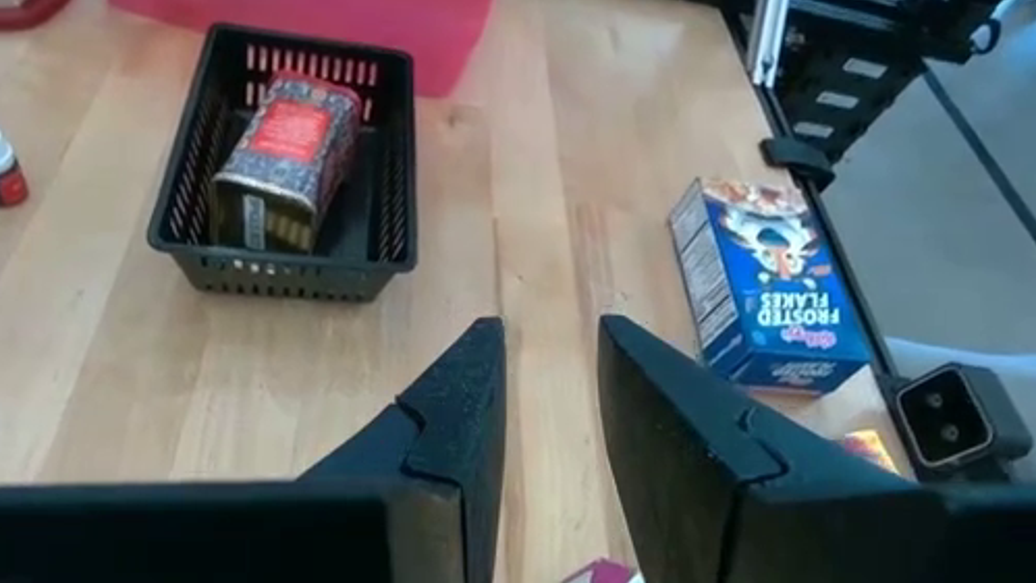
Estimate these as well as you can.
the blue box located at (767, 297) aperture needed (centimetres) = 8.3
